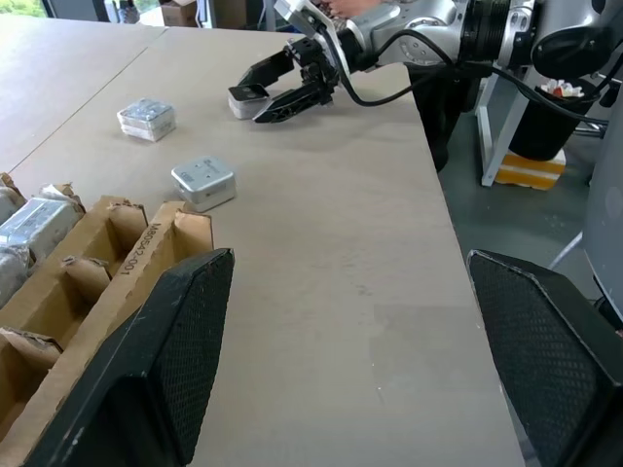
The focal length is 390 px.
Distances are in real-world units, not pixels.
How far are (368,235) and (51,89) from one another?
430 mm

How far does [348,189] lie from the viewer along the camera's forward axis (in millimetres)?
332

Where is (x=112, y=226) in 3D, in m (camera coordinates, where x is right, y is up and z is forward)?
(-0.134, 0.006, 0.253)

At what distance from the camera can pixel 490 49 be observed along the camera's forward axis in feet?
1.205

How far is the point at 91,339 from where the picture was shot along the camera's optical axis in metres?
0.179

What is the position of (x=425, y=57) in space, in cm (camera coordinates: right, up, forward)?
(11.5, 18.2, 39.0)

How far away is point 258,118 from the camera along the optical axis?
406mm

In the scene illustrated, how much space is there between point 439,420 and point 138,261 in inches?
7.33

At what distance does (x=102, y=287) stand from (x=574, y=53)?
1.346ft

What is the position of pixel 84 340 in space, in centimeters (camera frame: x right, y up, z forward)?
(-10.8, -5.0, 17.9)

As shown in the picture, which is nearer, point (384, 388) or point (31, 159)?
point (384, 388)

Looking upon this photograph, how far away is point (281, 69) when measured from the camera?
43.7 centimetres

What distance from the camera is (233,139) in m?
0.383

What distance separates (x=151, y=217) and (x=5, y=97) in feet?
0.997

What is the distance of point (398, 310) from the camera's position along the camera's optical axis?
9.68 inches

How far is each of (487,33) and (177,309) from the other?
0.404m

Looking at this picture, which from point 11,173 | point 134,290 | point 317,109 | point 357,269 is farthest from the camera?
point 317,109

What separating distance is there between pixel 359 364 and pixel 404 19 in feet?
1.125

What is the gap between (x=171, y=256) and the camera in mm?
245

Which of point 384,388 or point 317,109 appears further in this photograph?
point 317,109

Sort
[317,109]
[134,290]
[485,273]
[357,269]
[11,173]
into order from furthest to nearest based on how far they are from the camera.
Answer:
[317,109] > [11,173] > [357,269] > [134,290] > [485,273]

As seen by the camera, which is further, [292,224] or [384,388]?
[292,224]

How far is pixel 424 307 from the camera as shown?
249mm
